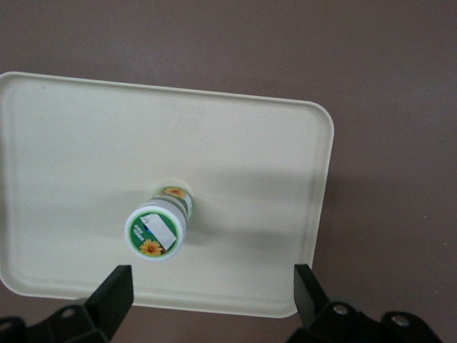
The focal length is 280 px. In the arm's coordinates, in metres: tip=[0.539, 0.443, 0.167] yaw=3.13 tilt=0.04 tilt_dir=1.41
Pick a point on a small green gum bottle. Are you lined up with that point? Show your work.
Small green gum bottle: at (158, 225)
Where the gripper would land: (225, 192)
Error right in the image ≈ -0.054 m
Error up in the image ≈ -0.006 m
Image right, in the arm's axes = (cos(yaw), sin(yaw)) = (cos(3.13), sin(3.13)) = (-1.000, 0.012)
Image up, in the arm's axes = (-sin(yaw), cos(yaw)) = (-0.012, -1.000)
Move = error right * image right + error up * image up = -0.054 * (-1.000, 0.012) + (-0.006) * (-0.012, -1.000) = (0.054, 0.005) m
Target = tip + move = (0.539, 0.443) + (0.054, 0.005) = (0.593, 0.448) m
Distance to move = sqrt(0.054^2 + 0.005^2) = 0.054 m
Lined up (within 0.02 m)? 0.054 >= 0.02, so no
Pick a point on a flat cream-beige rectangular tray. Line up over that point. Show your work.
Flat cream-beige rectangular tray: at (235, 136)
Where the gripper would land: (225, 192)
Error right in the image ≈ 0.014 m
Error up in the image ≈ 0.065 m
Image right, in the arm's axes = (cos(yaw), sin(yaw)) = (cos(3.13), sin(3.13)) = (-1.000, 0.012)
Image up, in the arm's axes = (-sin(yaw), cos(yaw)) = (-0.012, -1.000)
Move = error right * image right + error up * image up = 0.014 * (-1.000, 0.012) + 0.065 * (-0.012, -1.000) = (-0.015, -0.065) m
Target = tip + move = (0.539, 0.443) + (-0.015, -0.065) = (0.524, 0.378) m
Distance to move = sqrt((-0.015)^2 + (-0.065)^2) = 0.067 m
Already lined up (within 0.02 m)? 0.067 >= 0.02, so no
